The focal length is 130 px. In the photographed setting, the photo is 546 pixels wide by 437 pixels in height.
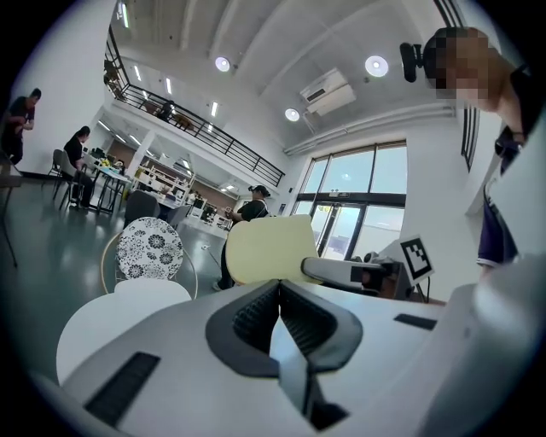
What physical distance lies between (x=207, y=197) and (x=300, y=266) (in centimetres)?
656.5

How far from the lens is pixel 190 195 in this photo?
5255mm

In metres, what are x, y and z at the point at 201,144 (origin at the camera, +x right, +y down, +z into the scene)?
(-2.376, -2.401, 3.523)

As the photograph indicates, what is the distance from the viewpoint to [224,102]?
138.70 inches

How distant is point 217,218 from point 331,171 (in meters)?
5.065

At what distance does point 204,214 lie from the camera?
18.456 ft

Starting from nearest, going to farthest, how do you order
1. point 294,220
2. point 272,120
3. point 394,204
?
1. point 294,220
2. point 394,204
3. point 272,120

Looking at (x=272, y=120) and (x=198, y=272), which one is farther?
(x=272, y=120)

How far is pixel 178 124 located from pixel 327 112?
489.7 cm

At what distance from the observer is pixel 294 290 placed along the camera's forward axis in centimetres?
8.9

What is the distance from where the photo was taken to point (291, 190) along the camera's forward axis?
460.3 cm

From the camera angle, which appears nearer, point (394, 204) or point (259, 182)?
point (394, 204)

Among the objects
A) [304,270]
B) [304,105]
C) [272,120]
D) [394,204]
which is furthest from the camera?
[272,120]

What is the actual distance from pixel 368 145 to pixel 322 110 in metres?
1.809

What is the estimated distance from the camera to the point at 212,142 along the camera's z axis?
379.4 cm

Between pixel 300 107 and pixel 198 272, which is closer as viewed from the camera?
pixel 198 272

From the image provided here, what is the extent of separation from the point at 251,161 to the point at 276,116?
213.2 cm

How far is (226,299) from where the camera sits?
7.3 cm

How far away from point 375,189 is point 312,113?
334.5 centimetres

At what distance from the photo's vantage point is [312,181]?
4437 mm

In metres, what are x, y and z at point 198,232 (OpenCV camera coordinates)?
(-2.380, 0.440, 3.651)

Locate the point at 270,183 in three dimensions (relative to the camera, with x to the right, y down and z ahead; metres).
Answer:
(-0.195, -1.362, 4.967)

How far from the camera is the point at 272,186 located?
16.494 feet
